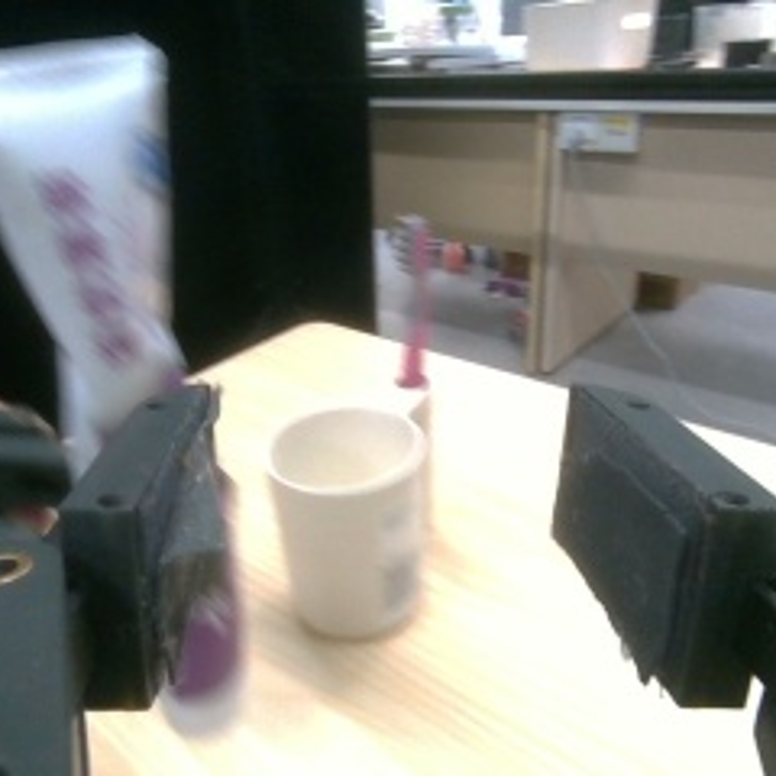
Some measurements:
**Question:** in the image, relative to the cup, is the white soft plastic toothpaste tube left or right?
**Answer:** left

**Question:** Compared with the white soft plastic toothpaste tube, is the cup closer to the camera or farther from it?
**Answer:** farther

**Question:** Is the cup narrow enough for the jaws at an opening of 3.7 cm?
**Answer:** no

**Question:** Ignoring horizontal offset, is the white soft plastic toothpaste tube down or up from the cup in the frame?
**Answer:** up

